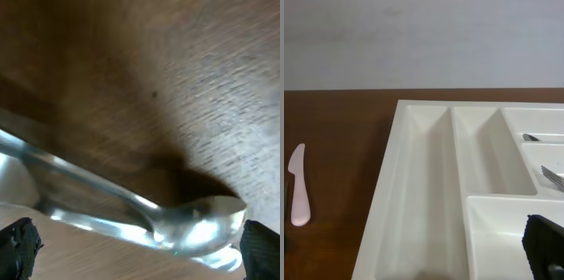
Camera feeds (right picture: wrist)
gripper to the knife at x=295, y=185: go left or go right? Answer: left
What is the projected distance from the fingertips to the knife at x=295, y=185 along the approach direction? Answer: 0.209 metres
